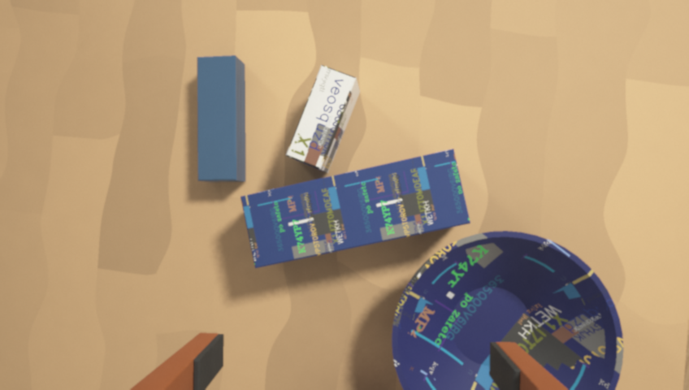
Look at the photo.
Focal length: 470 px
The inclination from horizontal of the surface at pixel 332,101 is 0 degrees.
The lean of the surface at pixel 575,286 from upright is 41 degrees.
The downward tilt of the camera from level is 84 degrees.
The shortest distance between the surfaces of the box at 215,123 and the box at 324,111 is 4 cm.
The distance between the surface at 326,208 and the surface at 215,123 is 10 cm.
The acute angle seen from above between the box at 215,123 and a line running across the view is 89 degrees.
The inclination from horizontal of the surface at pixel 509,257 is 47 degrees.
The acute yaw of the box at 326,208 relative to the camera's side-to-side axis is 12 degrees.
